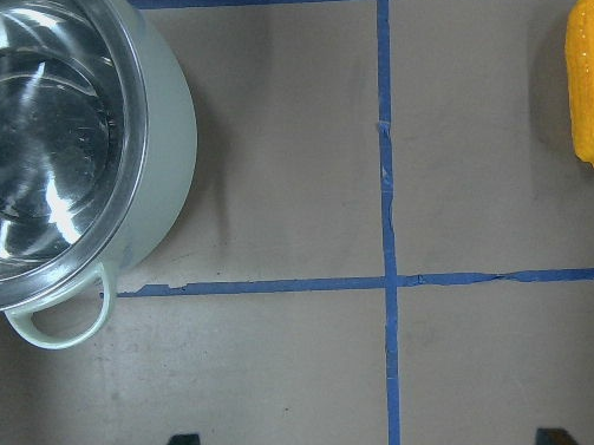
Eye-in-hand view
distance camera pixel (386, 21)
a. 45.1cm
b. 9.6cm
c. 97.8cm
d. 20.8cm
a. 45.1cm
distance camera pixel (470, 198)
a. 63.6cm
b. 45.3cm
b. 45.3cm
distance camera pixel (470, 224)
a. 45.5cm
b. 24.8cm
a. 45.5cm
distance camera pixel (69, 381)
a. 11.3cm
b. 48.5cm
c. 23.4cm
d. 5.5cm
b. 48.5cm
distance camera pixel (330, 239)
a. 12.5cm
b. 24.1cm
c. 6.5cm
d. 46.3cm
d. 46.3cm
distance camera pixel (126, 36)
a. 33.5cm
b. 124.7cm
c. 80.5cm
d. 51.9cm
a. 33.5cm
